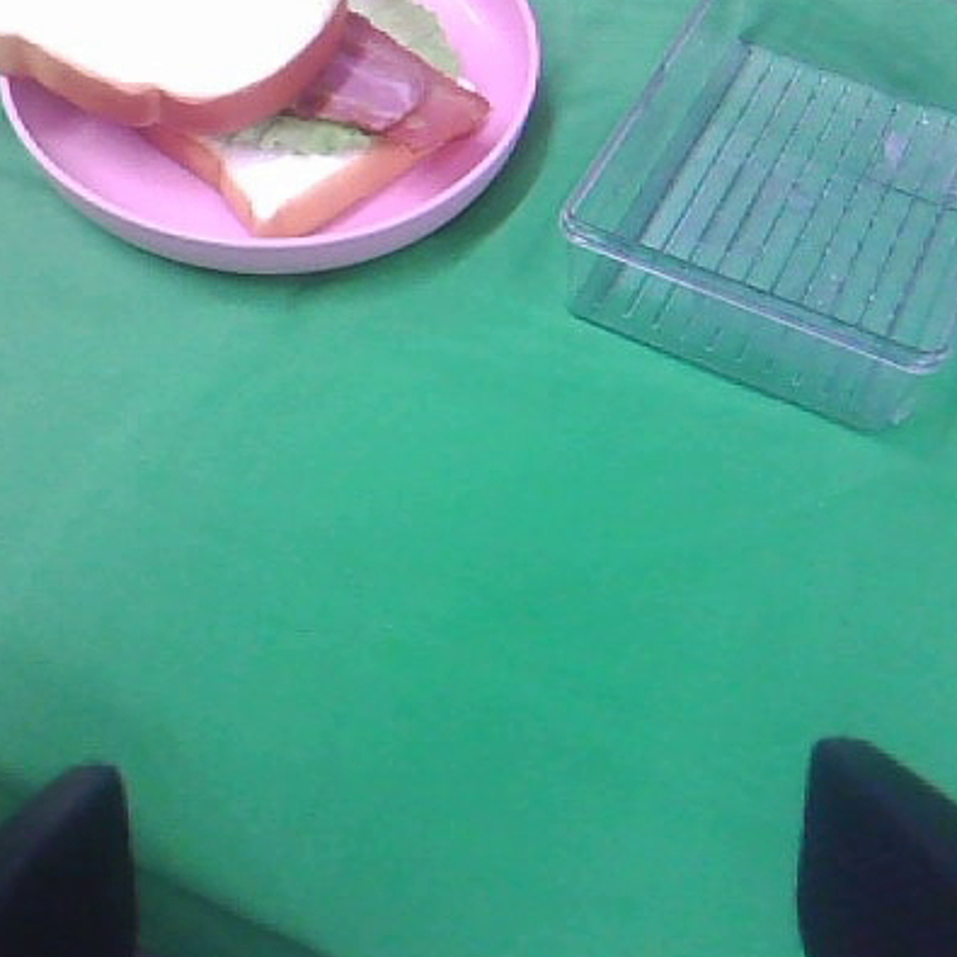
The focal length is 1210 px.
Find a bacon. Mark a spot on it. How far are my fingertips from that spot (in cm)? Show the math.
Where the fingertips would meet: at (452, 839), depth ≈ 12.0 cm
Bacon: at (379, 88), depth ≈ 45.9 cm
Ahead = object depth − fingertip depth = 45.9 − 12.0 = 33.9 cm
Right of the fingertips ≈ -2.7 cm
Down from the fingertips ≈ -19.6 cm
Distance = √(ahead² + right² + down²) = √(33.9² + (-2.7)² + (-19.6)²) = 39.3 cm
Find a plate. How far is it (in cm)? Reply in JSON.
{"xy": [102, 165], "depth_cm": 46.9}
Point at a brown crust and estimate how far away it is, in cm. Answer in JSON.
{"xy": [6, 52], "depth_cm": 44.4}
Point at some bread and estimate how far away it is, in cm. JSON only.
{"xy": [204, 59], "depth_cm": 43.4}
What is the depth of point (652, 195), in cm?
48.1
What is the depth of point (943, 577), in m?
0.396
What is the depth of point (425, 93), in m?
0.460
